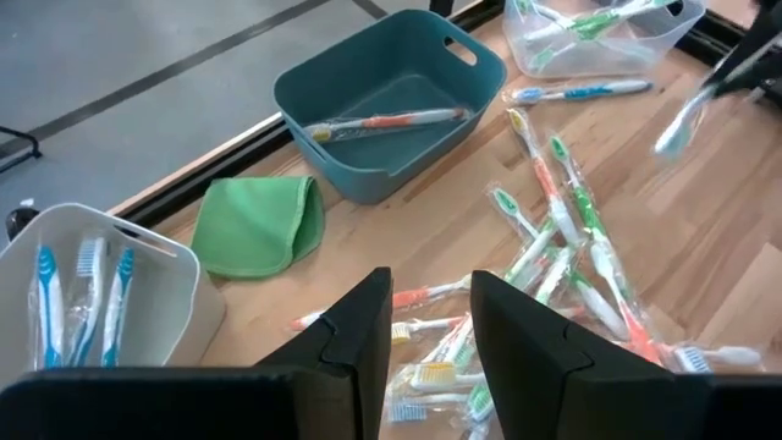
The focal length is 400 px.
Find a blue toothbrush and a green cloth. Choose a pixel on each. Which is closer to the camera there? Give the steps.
Blue toothbrush: pixel (124, 275), depth ≈ 30.5 cm
Green cloth: pixel (259, 226), depth ≈ 35.9 cm
Compare the depths: 30.5 < 35.9
Closer to the camera: blue toothbrush
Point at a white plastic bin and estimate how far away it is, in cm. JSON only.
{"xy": [175, 315], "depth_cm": 32.6}
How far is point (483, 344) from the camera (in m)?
0.09
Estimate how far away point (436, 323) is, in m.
0.33
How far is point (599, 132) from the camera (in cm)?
44.9
